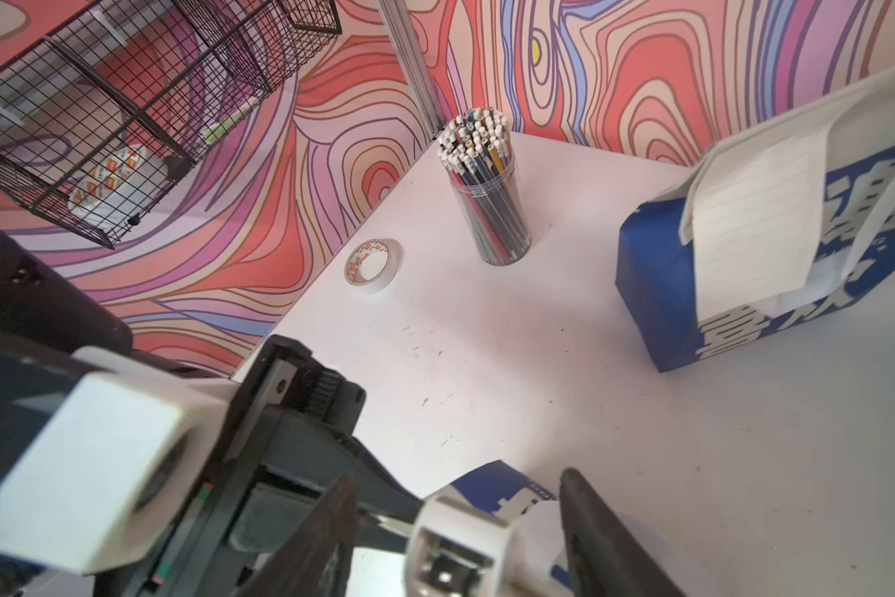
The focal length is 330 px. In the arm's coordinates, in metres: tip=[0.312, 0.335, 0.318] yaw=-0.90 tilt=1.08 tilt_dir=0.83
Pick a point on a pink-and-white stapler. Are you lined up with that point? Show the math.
Pink-and-white stapler: pixel (459, 542)
Going straight down, the gripper lands at: (478, 495)
Gap right in the picture ≈ -0.005 m
Gap up in the picture ≈ -0.011 m
Picture right, in the arm's axes = (cos(yaw), sin(yaw)) = (cos(-0.90), sin(-0.90)) = (0.622, -0.783)
Picture up, in the arm's axes = (-sin(yaw), cos(yaw)) = (0.783, 0.622)
Move = gap right × picture right + gap up × picture up = -0.005 × (0.622, -0.783) + (-0.011) × (0.783, 0.622) = (-0.012, -0.003) m
New position = tip + move = (0.312, 0.335) + (-0.012, -0.003) = (0.300, 0.332) m
Distance to move = √((-0.012)² + (-0.003)²) = 0.012 m
Lined up (within 0.02 m)? 0.012 < 0.02, so yes
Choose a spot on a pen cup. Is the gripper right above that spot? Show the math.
Pen cup: pixel (488, 205)
Going straight down, the gripper lands at: (478, 495)
Gap right in the picture ≈ -0.021 m, ignoring height (the point only appears right of the landing spot because of the viewpoint)
Gap up in the picture ≈ 0.308 m
Picture right, in the arm's axes = (cos(yaw), sin(yaw)) = (cos(-0.90), sin(-0.90)) = (0.622, -0.783)
Picture up, in the arm's axes = (-sin(yaw), cos(yaw)) = (0.783, 0.622)
Move = gap right × picture right + gap up × picture up = -0.021 × (0.622, -0.783) + 0.308 × (0.783, 0.622) = (0.228, 0.208) m
New position = tip + move = (0.312, 0.335) + (0.228, 0.208) = (0.540, 0.543) m
Distance to move = √(0.228² + 0.208²) = 0.309 m
Lined up (within 0.02 m)? 0.309 ≥ 0.02, so no
